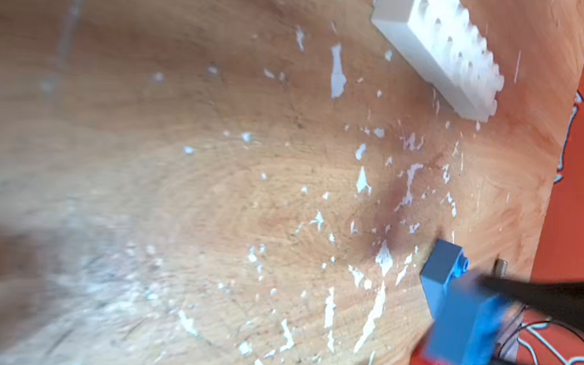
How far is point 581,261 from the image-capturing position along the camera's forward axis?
2.085ft

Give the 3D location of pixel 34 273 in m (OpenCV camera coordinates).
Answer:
(-0.055, 0.019, 0.108)

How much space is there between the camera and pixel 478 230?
0.358m

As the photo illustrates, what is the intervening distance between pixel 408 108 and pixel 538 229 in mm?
514

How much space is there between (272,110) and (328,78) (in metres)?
0.031

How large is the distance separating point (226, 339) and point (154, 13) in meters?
0.102

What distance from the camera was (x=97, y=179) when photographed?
11.3cm

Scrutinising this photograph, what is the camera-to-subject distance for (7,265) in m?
0.104

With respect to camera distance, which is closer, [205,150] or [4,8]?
[4,8]

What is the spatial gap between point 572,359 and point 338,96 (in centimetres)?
74.0

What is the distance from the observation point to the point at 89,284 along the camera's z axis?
0.386 feet

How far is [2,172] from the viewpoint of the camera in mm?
99

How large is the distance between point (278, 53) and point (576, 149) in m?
0.708

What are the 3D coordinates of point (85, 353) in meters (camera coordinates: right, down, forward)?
(-0.050, 0.041, 0.122)

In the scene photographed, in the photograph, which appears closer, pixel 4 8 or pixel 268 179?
pixel 4 8

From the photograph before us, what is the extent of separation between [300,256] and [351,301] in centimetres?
5.5

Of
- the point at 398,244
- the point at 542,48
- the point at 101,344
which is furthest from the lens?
the point at 542,48

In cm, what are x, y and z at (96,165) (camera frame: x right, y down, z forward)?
(-4.4, -0.4, 11.1)

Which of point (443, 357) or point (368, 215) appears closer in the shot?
point (443, 357)

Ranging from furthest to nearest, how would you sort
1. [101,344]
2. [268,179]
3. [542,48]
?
1. [542,48]
2. [268,179]
3. [101,344]

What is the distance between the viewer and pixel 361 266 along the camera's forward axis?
0.214m

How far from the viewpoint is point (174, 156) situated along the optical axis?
0.125 metres

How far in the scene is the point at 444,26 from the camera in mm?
179
